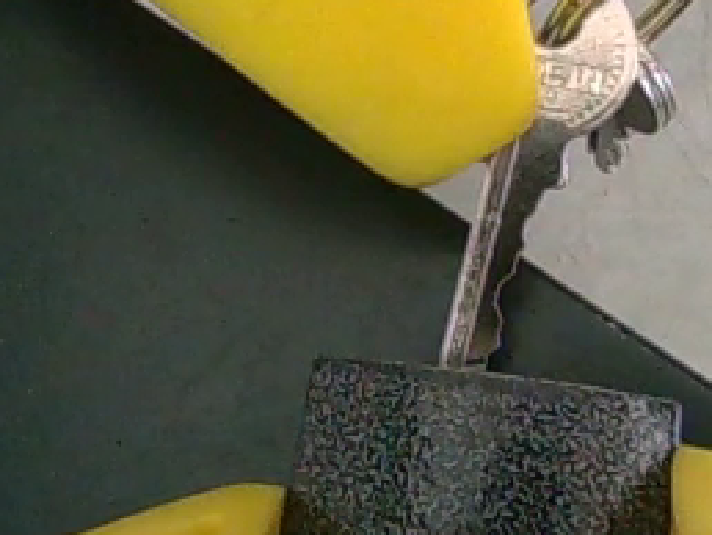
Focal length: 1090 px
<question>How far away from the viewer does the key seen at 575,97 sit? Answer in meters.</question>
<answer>0.102 m.</answer>
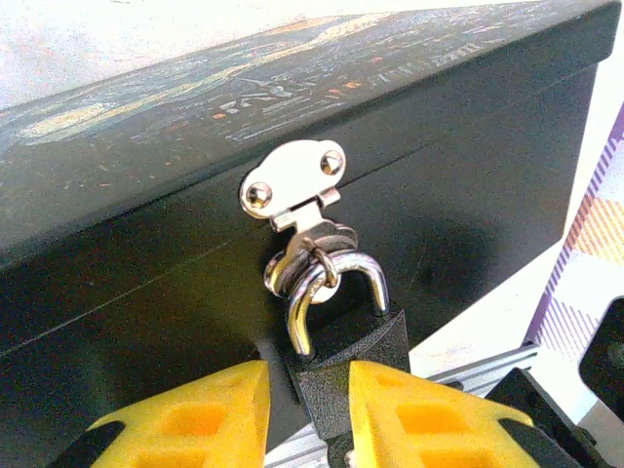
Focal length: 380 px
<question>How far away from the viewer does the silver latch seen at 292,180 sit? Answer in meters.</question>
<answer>0.070 m.</answer>
